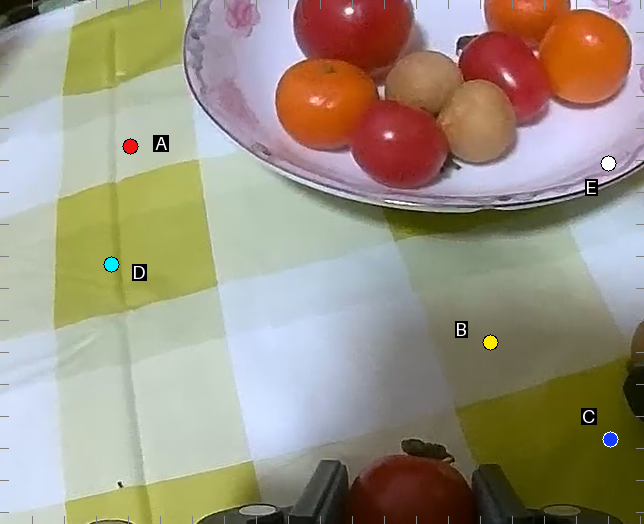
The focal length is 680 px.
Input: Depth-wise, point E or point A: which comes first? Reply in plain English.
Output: The nearer one is point E.
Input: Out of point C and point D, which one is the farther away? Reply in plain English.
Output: I think point D.
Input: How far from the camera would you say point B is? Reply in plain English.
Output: About 19.2 centimeters from the camera.
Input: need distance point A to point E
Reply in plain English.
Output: 17.0 centimeters or so.
